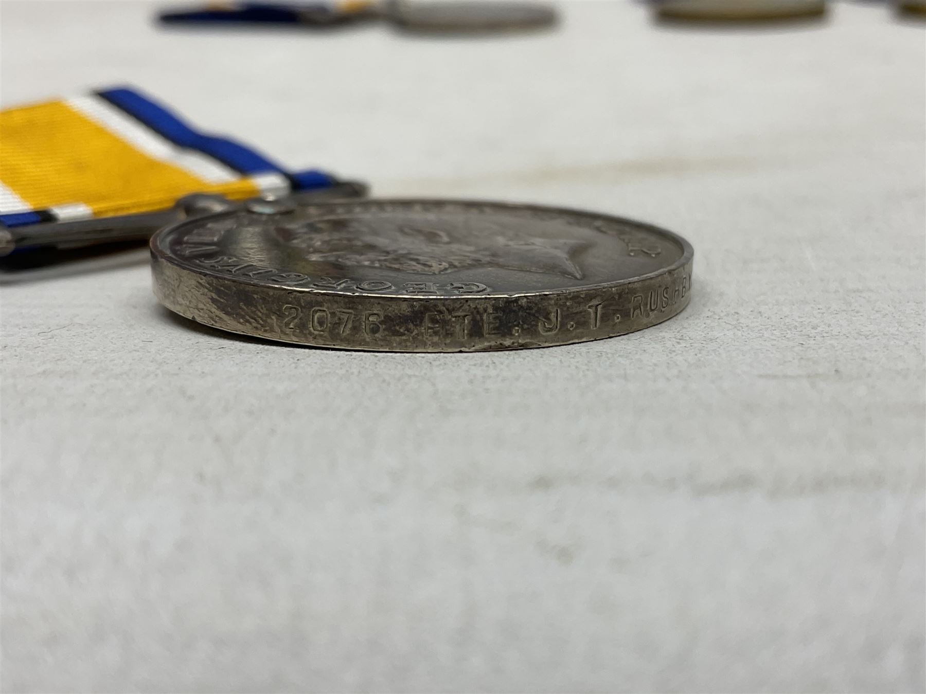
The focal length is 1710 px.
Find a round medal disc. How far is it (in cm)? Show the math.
Location: (421, 273)
Edges: (155, 269), (688, 277)
Span in pixels = √((688 − 155)² + (277 − 269)²) = 533 px
True span ≈ 3.6 cm
Distance = focal length × true span ÷ span in pixels = 1710 × 3.6 ÷ 533 = 11.5 cm
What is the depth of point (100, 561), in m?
0.096
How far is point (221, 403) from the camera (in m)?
0.104
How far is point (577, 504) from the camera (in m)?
0.097
